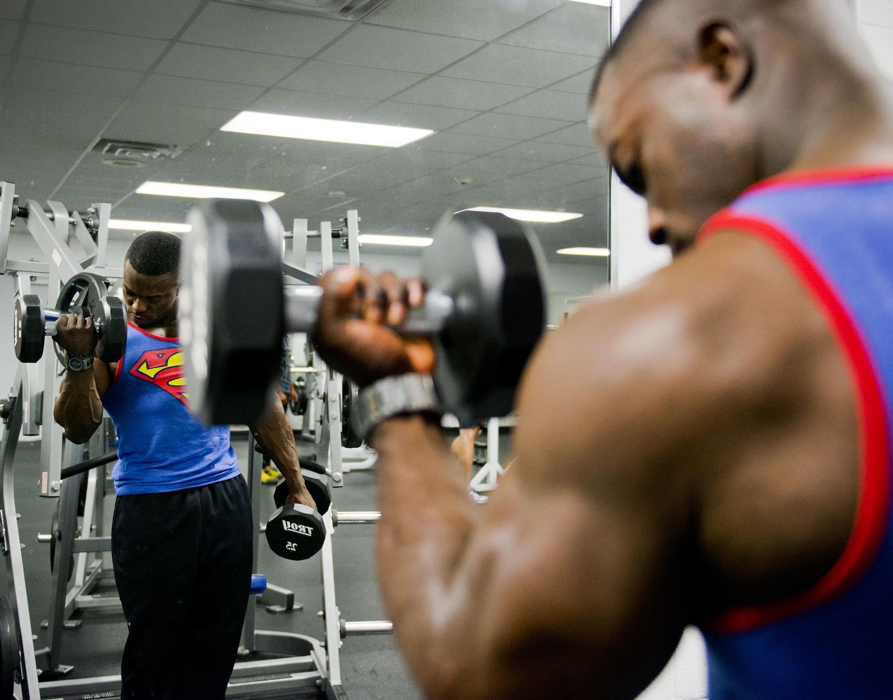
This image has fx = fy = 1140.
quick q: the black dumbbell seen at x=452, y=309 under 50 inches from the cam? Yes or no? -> Yes
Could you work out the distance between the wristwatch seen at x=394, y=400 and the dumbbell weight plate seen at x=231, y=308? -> 6.5 inches
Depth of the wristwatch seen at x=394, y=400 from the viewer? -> 38.4 inches
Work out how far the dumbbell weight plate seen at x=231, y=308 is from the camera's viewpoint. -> 35.3 inches
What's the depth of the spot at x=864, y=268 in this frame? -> 31.0 inches
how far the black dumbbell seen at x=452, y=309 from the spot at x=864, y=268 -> 14.0 inches
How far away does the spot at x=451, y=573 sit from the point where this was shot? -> 33.9 inches
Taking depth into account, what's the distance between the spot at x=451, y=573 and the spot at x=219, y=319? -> 10.5 inches
